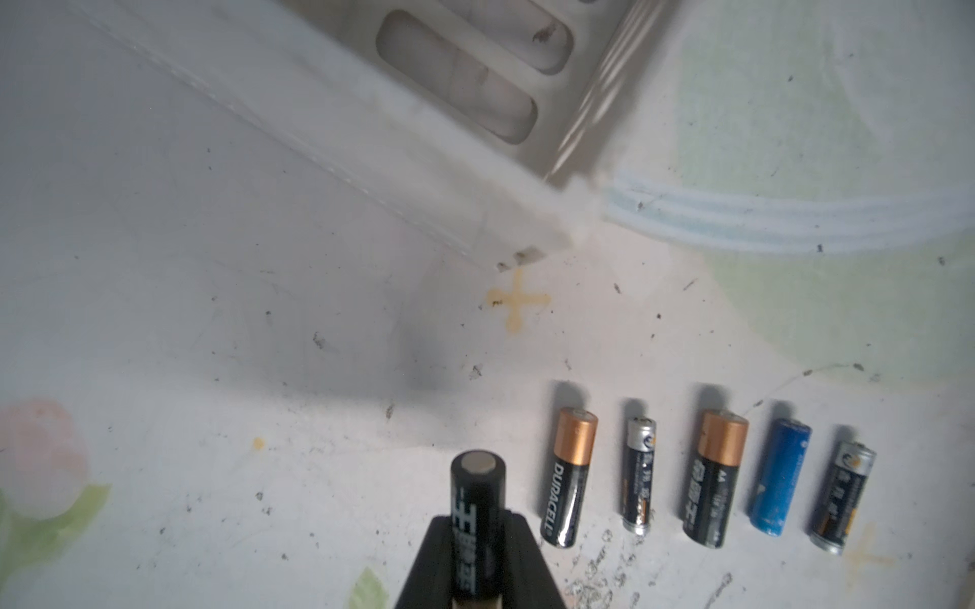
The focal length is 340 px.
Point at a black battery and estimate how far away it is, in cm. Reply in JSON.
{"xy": [475, 488], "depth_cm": 7.9}
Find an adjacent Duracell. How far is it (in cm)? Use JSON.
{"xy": [573, 474], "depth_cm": 12.5}
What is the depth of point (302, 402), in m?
0.131
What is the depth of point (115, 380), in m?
0.127
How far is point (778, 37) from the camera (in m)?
0.120
